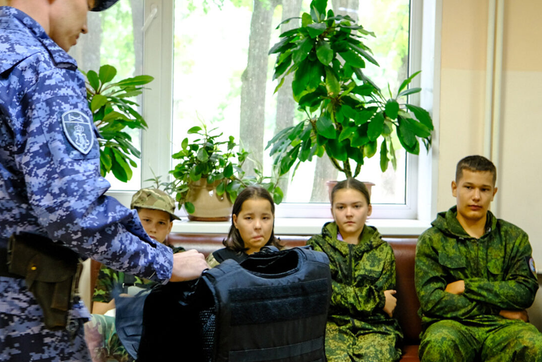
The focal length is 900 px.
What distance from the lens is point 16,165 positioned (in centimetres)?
166

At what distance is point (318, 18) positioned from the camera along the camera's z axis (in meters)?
4.04

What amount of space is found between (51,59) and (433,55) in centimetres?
294

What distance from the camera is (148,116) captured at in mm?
4431

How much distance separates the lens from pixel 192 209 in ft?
13.4

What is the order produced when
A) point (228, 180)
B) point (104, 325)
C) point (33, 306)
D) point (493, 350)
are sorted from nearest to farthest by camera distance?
point (33, 306) < point (104, 325) < point (493, 350) < point (228, 180)

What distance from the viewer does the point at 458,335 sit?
3.37m

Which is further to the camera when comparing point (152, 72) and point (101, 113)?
point (152, 72)

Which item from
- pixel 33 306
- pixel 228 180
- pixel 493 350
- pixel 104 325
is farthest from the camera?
pixel 228 180

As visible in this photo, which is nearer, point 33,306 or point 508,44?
point 33,306

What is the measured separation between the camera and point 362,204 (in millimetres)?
3624

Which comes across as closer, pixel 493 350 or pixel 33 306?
pixel 33 306

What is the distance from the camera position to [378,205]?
15.0ft

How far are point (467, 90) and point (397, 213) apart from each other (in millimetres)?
723

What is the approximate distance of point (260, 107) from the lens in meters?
4.56

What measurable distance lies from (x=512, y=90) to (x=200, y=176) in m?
1.52

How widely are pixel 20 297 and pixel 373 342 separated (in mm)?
1966

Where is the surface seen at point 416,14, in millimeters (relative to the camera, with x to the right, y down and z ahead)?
(739, -842, 4558)

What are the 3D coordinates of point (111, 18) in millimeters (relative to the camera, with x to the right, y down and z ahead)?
(-764, -779, 4412)

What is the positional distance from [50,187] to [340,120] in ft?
8.16

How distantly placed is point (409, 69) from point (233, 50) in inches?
35.3

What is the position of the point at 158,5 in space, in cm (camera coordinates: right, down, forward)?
(-54, -84, 441)

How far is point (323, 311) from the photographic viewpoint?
6.13 ft
